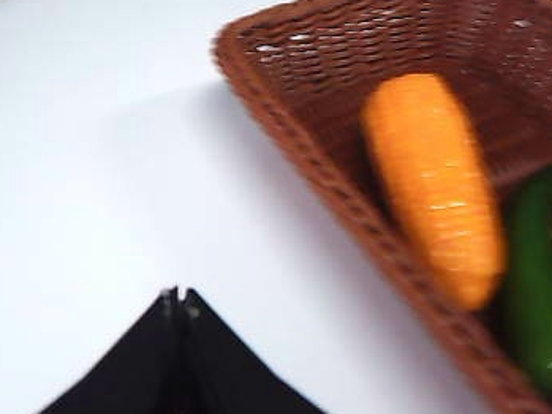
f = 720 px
* **the corn - width (inches):** 1.8
* **distance from camera to the corn (inches):** 13.8
